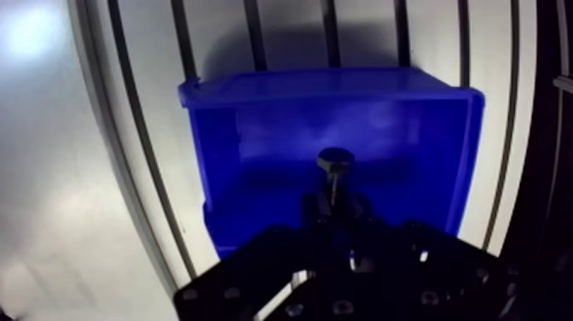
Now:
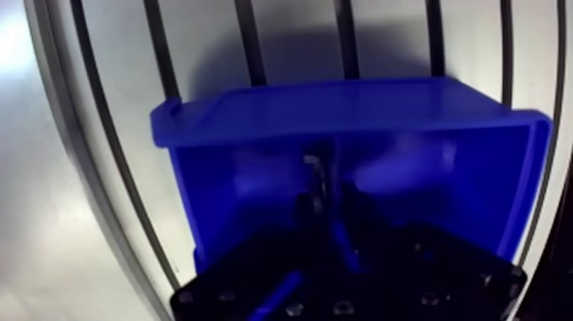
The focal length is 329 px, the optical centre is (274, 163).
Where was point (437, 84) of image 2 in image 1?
[404, 73]
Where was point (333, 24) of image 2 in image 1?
[320, 23]
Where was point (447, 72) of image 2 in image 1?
[412, 64]
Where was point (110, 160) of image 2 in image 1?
[133, 131]
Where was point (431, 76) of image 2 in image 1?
[399, 66]
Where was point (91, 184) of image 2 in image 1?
[115, 152]
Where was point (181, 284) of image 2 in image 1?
[186, 245]
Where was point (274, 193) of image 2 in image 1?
[271, 159]
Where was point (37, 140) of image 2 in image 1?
[68, 113]
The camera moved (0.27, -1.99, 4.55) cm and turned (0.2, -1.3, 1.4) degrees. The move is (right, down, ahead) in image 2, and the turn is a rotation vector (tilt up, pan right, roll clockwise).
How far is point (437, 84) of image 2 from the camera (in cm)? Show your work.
Same point in image 1: (404, 73)
Lens distortion: too large to triangulate
Depth ≈ 15.0 cm
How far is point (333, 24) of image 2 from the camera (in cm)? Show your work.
Same point in image 1: (320, 23)
Lens distortion: too large to triangulate
Depth ≈ 15.5 cm
